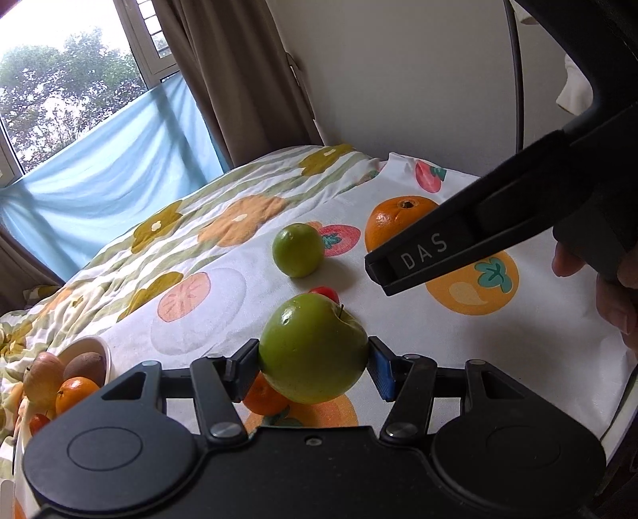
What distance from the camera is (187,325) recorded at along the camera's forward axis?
0.297 meters

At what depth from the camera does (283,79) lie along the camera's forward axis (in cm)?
122.8

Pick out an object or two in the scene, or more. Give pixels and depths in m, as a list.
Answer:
- green apple (313, 347): 0.120 m
- small orange (263, 395): 0.180 m
- printed cloth (399, 319): 0.224 m

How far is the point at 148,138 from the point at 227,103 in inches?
18.11

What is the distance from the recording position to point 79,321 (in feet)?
2.526

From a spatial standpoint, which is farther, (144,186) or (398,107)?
(144,186)

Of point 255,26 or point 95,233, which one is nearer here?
point 255,26

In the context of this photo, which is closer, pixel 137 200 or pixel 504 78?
pixel 504 78

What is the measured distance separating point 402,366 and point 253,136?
149.4 cm

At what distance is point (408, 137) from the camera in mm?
921

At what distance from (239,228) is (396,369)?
30.89 inches

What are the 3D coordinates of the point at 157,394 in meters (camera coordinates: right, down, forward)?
(-0.047, 0.035, 0.076)

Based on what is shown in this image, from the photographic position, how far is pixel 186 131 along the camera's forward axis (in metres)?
1.326

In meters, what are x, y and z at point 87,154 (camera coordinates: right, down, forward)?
(-1.163, -0.629, 1.100)

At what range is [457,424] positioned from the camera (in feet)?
0.195

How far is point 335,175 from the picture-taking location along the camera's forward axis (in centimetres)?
87.0

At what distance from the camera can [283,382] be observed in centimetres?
12.4

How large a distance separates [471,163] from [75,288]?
150.3 cm
